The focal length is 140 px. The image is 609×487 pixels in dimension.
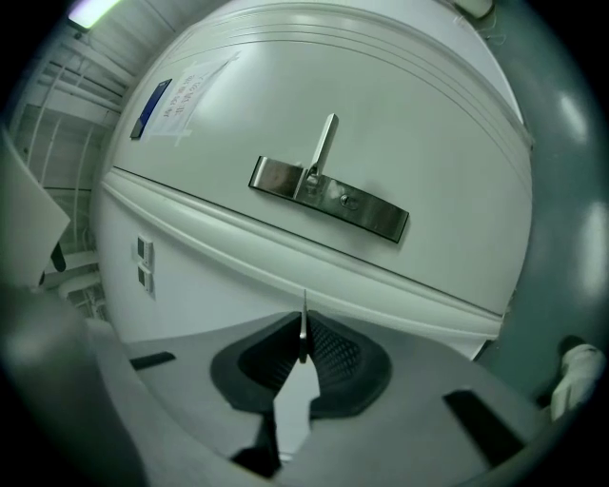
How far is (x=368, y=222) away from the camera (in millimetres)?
260

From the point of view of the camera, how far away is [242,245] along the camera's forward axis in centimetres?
28.2

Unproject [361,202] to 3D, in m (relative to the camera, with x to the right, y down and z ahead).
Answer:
(0.106, -0.074, 0.255)

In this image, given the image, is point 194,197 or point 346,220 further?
point 194,197

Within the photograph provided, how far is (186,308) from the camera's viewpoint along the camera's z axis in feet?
1.100

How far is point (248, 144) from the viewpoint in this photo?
0.872 ft

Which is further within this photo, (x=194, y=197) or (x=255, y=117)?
(x=194, y=197)

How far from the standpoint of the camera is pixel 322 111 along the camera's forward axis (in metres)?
0.245

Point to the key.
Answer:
[304,321]

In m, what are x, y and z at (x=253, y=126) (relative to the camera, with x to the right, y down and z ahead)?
(-0.115, -0.257, 0.260)

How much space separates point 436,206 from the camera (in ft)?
0.819

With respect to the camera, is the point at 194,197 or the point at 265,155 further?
the point at 194,197

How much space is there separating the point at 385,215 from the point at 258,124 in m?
0.335

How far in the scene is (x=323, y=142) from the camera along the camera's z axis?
0.636ft

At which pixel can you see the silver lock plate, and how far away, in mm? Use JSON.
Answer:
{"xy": [328, 199], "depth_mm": 259}

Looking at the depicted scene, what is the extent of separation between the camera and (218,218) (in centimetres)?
29.0

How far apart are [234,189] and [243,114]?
0.620 feet

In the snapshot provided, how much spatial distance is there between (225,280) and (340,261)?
0.265 m

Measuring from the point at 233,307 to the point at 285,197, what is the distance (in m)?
0.292
